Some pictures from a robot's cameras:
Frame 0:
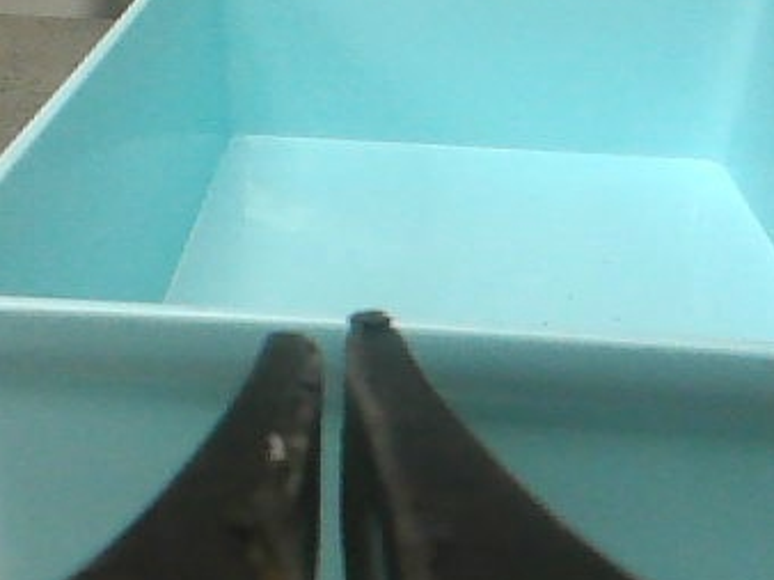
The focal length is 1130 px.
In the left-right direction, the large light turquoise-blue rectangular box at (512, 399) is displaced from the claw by 3.2 centimetres to the right.
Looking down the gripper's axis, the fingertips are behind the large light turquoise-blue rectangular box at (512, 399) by 6.4 centimetres.
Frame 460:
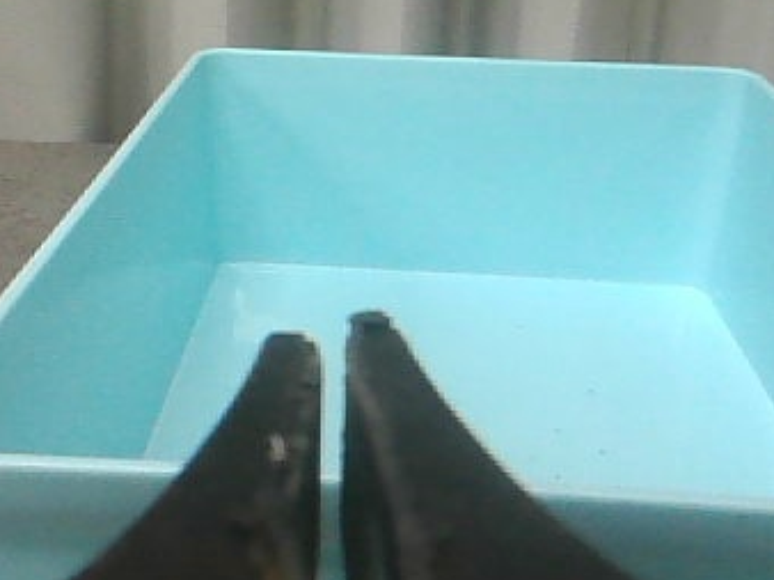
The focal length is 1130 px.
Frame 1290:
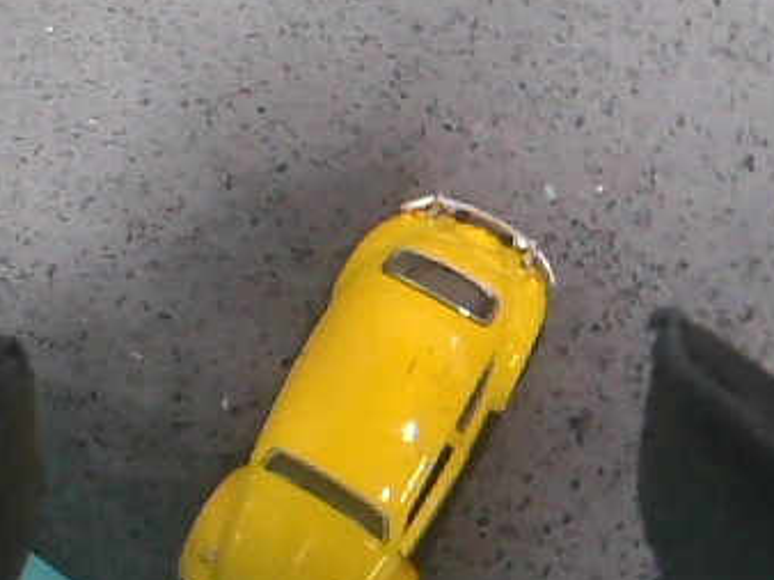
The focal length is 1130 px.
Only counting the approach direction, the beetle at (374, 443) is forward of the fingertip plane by 9.5 centimetres.
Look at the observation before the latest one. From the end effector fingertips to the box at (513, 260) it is 38.5 centimetres.
